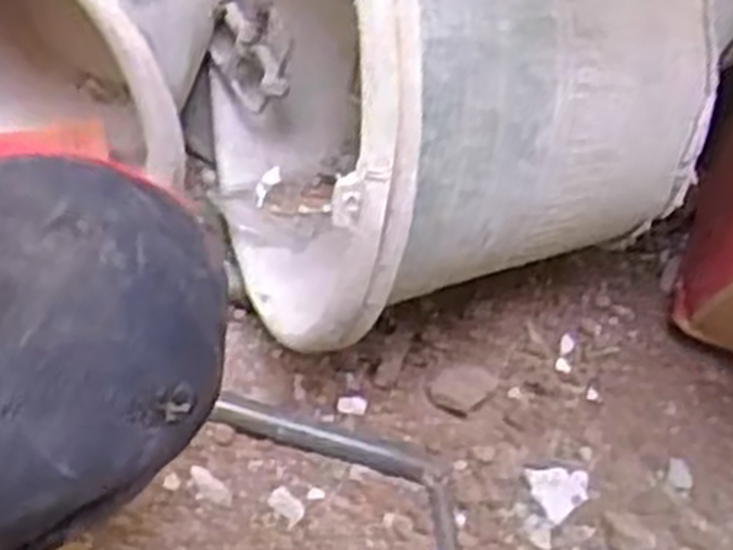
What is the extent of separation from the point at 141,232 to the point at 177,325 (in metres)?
0.031

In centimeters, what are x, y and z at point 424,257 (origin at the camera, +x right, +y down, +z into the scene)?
(2.8, -0.8, 55.0)

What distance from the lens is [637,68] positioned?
558mm

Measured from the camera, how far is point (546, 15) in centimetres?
52.8

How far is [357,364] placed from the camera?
2.319ft

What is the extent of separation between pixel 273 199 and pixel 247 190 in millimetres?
19

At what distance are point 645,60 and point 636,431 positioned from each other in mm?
259

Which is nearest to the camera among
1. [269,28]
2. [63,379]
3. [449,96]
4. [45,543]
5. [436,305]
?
[63,379]

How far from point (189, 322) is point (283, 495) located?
35.3cm

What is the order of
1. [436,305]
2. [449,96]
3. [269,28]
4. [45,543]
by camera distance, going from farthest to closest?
[436,305]
[269,28]
[449,96]
[45,543]

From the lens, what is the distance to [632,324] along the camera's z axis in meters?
0.742

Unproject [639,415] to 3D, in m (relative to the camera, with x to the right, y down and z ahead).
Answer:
(0.175, 0.092, 0.719)

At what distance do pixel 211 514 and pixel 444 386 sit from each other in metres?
0.171

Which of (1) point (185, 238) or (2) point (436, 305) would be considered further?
(2) point (436, 305)

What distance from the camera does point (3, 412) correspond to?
30.4 cm

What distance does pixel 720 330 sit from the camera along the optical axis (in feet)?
2.323

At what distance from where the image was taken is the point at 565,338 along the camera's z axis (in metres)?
0.722

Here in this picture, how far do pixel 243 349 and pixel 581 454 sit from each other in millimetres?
227

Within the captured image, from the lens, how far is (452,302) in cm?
73.3

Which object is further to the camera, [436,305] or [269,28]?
[436,305]

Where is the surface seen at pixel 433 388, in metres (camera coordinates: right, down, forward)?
(0.042, 0.073, 0.700)

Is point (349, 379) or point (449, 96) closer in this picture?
point (449, 96)

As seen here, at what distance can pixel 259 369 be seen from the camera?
0.708 meters
